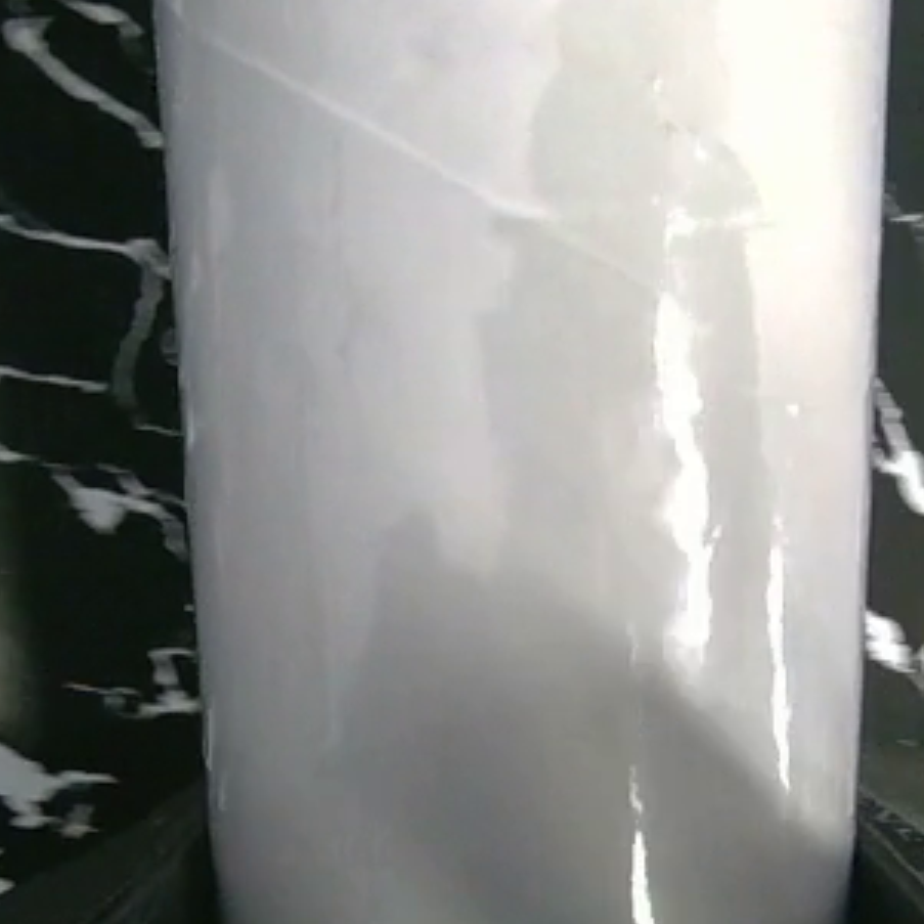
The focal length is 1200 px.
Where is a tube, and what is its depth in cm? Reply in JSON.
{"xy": [529, 148], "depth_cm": 8.6}
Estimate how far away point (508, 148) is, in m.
0.086
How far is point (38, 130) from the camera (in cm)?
15.0
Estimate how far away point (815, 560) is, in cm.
10.0
